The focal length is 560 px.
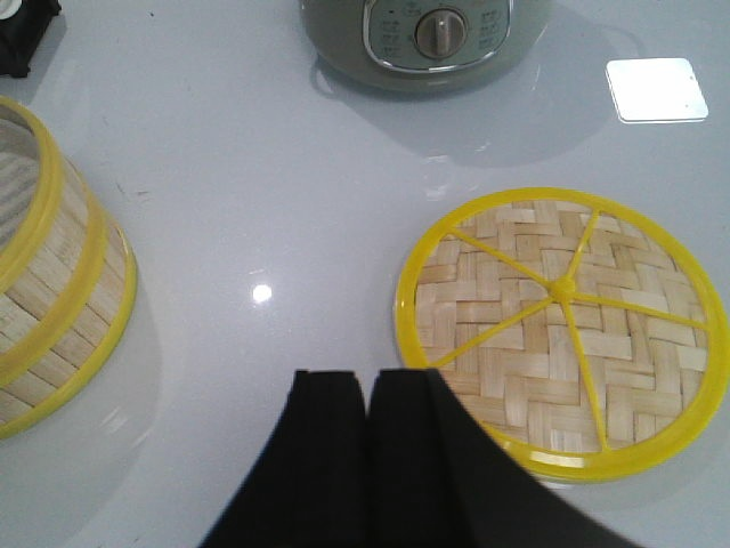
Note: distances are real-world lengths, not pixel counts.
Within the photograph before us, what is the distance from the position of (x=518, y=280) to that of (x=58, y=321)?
0.305 m

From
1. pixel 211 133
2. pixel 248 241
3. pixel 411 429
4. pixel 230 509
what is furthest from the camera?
pixel 211 133

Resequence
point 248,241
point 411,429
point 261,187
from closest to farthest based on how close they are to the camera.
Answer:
point 411,429 < point 248,241 < point 261,187

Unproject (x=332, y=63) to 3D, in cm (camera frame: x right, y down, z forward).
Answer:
(-2.7, -18.7, 53.4)

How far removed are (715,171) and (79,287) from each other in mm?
501

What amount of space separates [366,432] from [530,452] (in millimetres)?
271

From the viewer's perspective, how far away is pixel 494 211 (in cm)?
43.7

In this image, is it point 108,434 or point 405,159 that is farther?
point 405,159

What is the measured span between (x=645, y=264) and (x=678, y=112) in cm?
19.7

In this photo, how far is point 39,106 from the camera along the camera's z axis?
573mm

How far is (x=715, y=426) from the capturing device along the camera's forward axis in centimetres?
36.4

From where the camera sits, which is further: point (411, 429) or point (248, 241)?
point (248, 241)

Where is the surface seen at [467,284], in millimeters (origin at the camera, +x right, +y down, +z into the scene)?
(75, 17, 397)

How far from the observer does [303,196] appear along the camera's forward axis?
1.599 feet

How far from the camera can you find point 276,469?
0.280 ft

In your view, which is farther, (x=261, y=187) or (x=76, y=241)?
(x=261, y=187)

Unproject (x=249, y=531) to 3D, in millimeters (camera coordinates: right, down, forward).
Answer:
(-14, 35, 72)

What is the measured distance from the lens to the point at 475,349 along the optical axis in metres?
0.370

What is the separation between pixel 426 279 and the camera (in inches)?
16.15

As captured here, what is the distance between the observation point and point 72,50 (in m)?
0.619

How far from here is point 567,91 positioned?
0.534 m

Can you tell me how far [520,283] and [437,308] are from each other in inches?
2.33

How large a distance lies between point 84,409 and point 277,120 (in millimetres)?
301
